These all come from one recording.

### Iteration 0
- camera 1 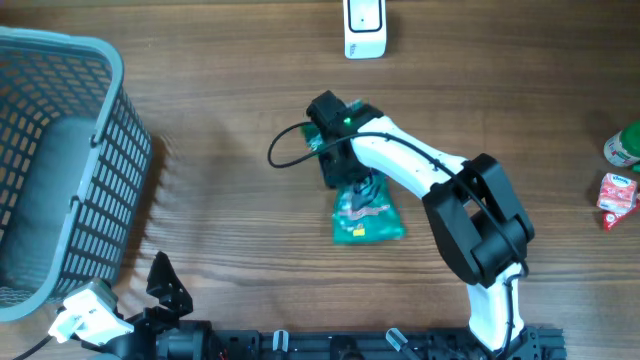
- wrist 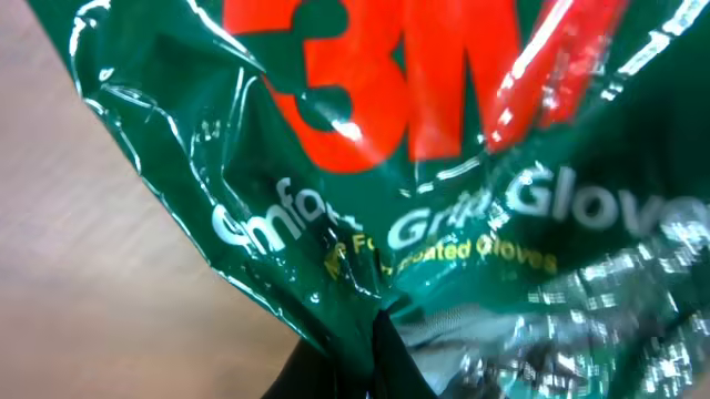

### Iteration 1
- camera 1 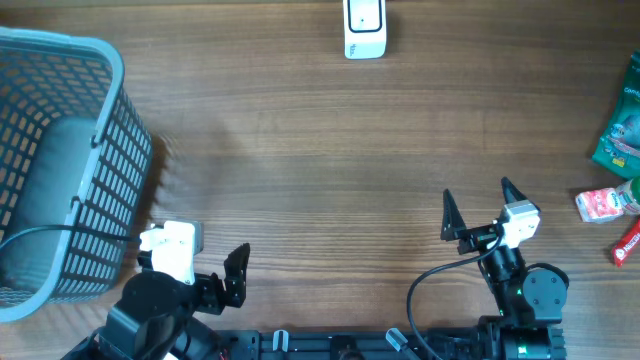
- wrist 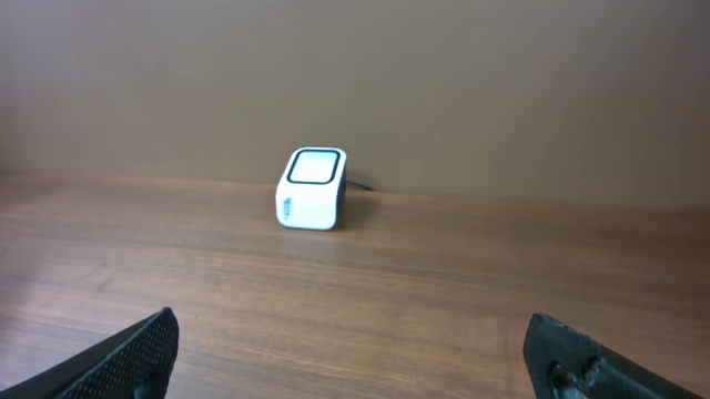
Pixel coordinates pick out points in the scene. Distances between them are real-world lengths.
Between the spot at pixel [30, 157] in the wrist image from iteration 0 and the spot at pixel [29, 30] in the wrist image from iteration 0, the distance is 28 millimeters.
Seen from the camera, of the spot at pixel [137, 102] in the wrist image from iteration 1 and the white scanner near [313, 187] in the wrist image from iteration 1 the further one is the spot at pixel [137, 102] in the wrist image from iteration 1.
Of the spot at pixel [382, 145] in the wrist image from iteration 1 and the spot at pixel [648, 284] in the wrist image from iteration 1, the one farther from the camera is the spot at pixel [382, 145] in the wrist image from iteration 1.
